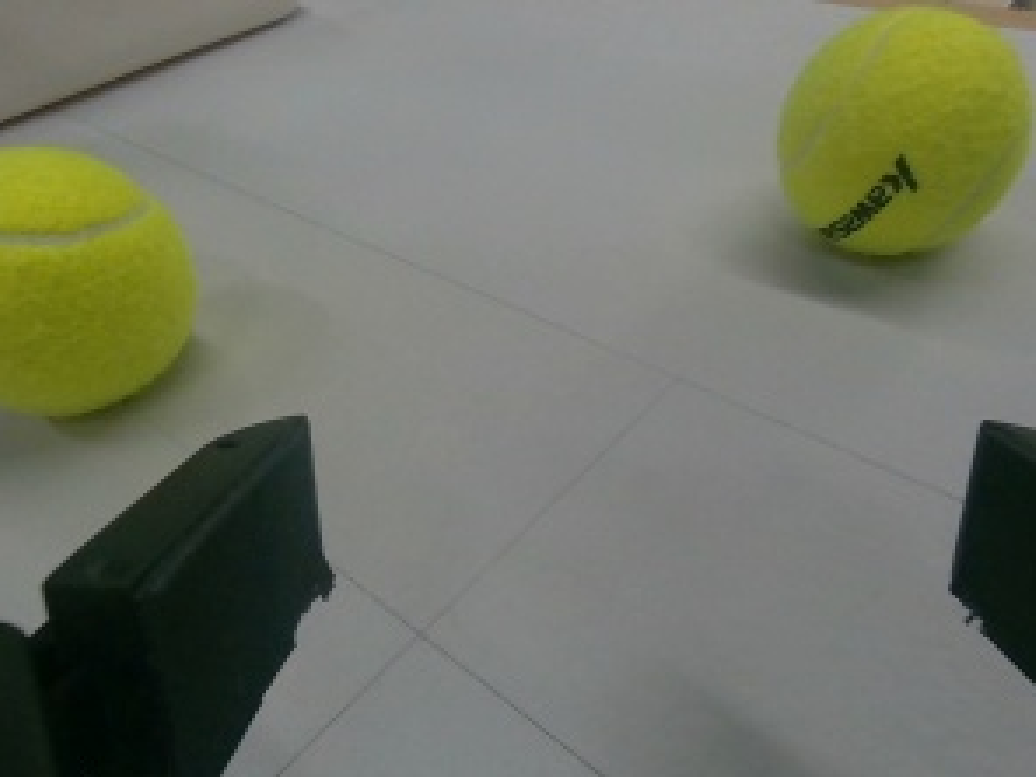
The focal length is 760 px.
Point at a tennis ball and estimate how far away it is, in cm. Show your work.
Location: (33, 260)
Endpoints: (36, 148), (36, 414)
Size in the image = 414 - 148 = 266 px
Real size ≈ 6.3 cm
Depth = focal length · real size / size in the image = 760 · 6.3 / 266 = 18.0 cm
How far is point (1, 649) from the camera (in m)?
0.059
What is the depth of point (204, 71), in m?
0.396
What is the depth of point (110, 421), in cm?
20.4
